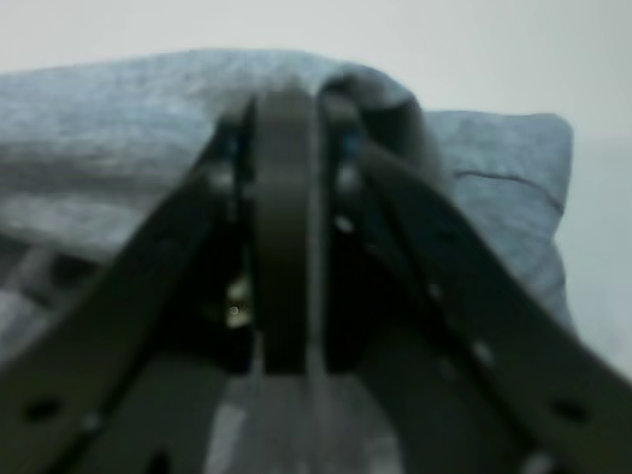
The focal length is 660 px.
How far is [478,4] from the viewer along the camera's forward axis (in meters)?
0.266

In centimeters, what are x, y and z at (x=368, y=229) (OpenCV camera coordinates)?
(0.7, -0.1, 9.1)

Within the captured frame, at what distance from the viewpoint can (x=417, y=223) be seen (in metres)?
0.086

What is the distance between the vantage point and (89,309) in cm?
7.5

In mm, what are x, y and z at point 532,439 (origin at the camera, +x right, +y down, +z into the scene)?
(18, 17, 57)

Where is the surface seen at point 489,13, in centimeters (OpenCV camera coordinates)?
(7.2, -9.3, 26.5)

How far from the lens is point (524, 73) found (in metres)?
0.260

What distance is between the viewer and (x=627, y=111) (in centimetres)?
25.6

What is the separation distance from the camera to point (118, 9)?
26.6 cm

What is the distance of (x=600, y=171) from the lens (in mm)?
253

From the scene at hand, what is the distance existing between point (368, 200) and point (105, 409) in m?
0.046

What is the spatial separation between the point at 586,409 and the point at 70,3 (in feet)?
0.875

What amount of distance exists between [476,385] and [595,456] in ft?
0.043

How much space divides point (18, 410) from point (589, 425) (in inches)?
1.98

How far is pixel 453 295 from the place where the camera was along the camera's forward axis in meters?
0.074

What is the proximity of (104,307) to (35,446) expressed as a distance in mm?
21

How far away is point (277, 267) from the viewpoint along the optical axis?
0.095m
